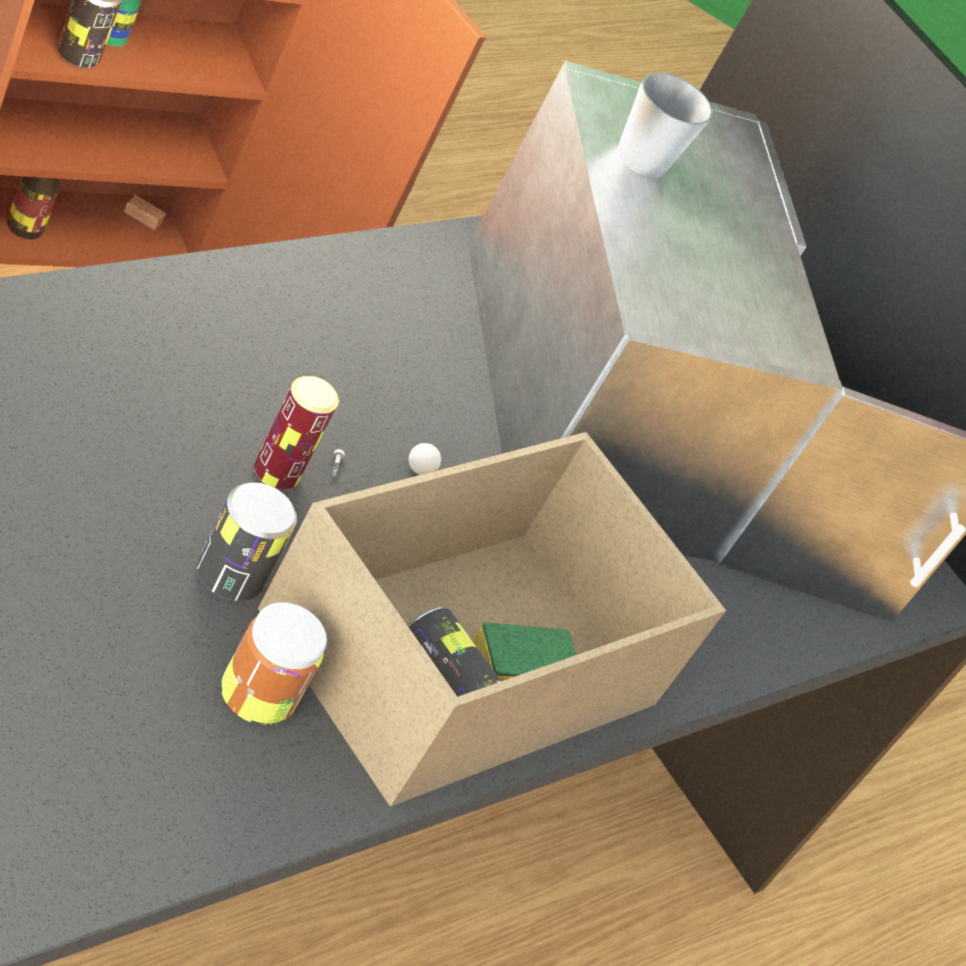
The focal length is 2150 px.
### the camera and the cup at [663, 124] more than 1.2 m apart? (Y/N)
Y

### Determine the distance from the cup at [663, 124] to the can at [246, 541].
Approximately 0.70 m

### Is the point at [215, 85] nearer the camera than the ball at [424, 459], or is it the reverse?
The ball at [424, 459]

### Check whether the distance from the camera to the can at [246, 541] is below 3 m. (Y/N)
Y

